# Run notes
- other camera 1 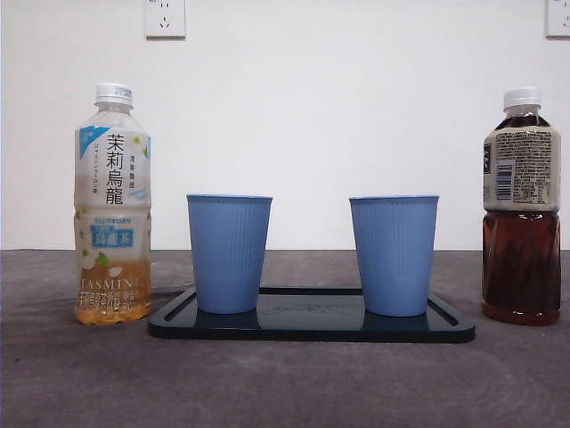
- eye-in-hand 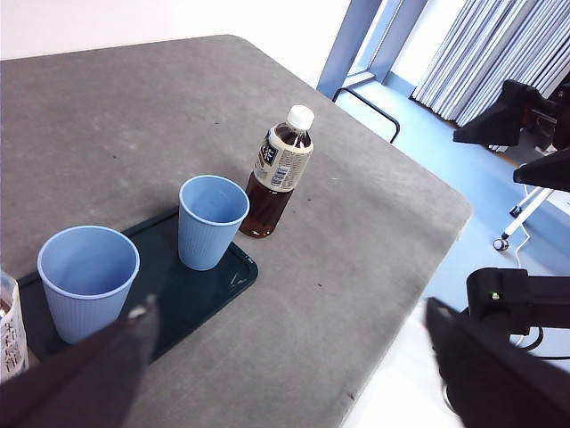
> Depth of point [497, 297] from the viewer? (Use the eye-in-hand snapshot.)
530 millimeters
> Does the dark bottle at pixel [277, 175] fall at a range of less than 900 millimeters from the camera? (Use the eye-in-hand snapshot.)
yes
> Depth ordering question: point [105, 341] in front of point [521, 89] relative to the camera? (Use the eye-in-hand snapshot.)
yes
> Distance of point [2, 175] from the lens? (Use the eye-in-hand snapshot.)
541 millimeters
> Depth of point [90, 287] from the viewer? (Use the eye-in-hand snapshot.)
432 millimeters
